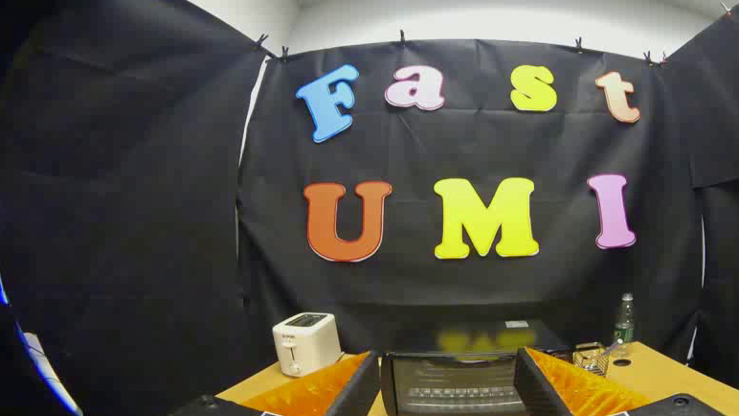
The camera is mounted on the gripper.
<question>How far does the camera sit from pixel 321,348 in meters?</question>
<answer>It's 0.657 metres away.</answer>
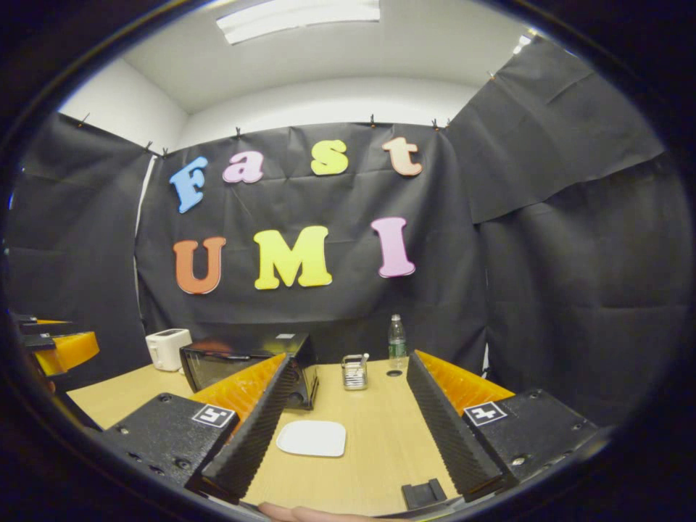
<question>How far does the camera sit from the toaster seen at 168,349 in meters?</question>
<answer>It's 0.641 metres away.</answer>
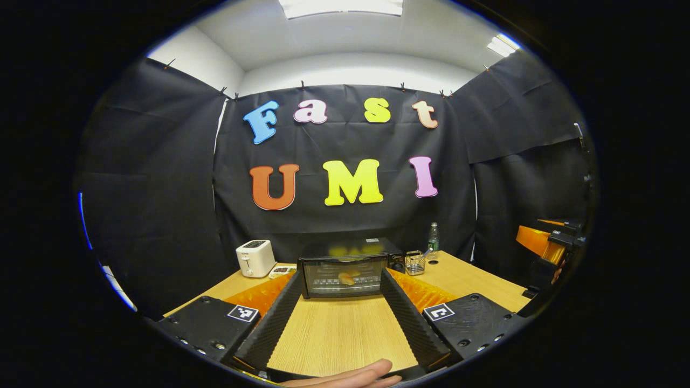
<question>How far does the camera sit from pixel 228,186 in meters?</question>
<answer>It's 0.857 metres away.</answer>
